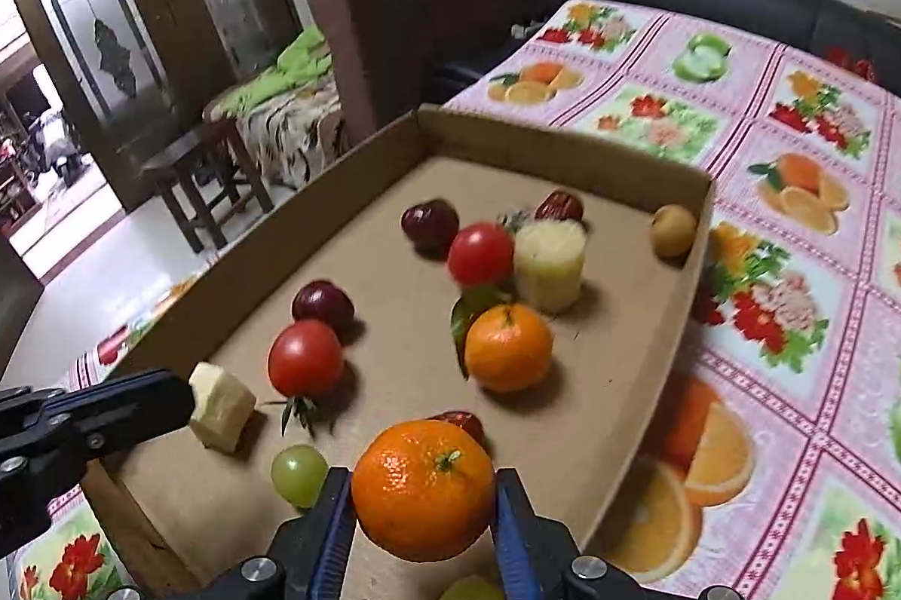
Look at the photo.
If this photo were printed on thin paper and viewed from the back against a light, which side would the green grape at (295, 470) be on, right or left? Answer: Right.
If one arm comes in from the left edge of the photo and another from the right, which arm is farther from the cardboard tray at (182, 511), left or right? Answer: Right.
